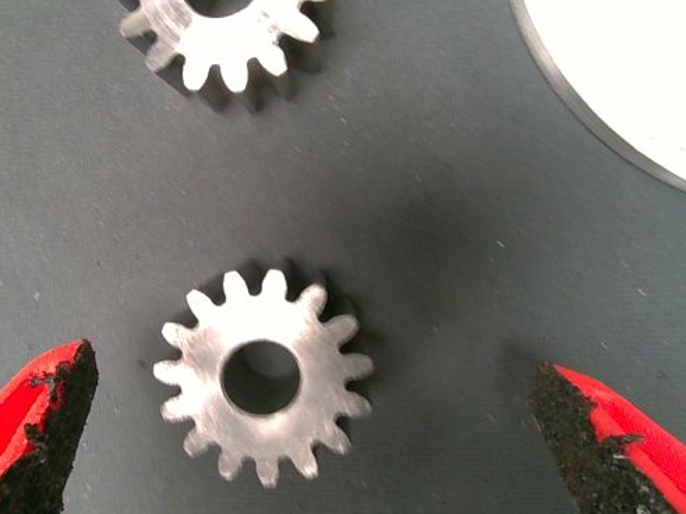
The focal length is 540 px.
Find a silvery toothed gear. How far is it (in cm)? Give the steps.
Position in the image: (246, 319)
Endpoints: (181, 393), (367, 356)
Apparent size = sqrt((367 - 181)^2 + (393 - 356)^2) = 190 px
True size ≈ 3.7 cm
Distance from the camera = focal length * true size / apparent size = 540 * 3.7 / 190 = 10.5 cm
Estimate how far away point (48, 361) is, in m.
0.088
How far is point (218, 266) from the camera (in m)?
0.127
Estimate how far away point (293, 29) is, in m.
0.098
